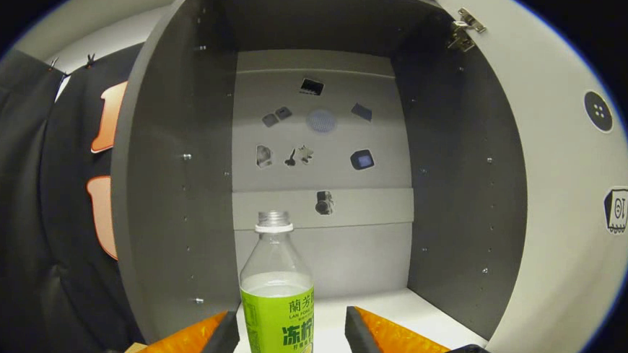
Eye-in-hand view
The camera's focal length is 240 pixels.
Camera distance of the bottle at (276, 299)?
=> About 14.4 centimeters.
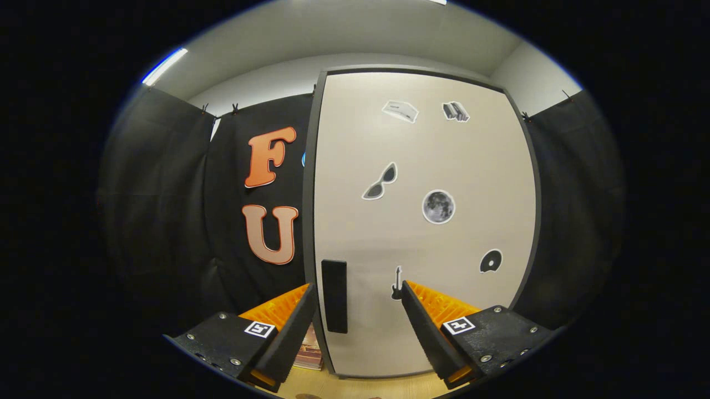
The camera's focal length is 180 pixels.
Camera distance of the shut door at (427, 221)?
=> About 21.6 centimeters.
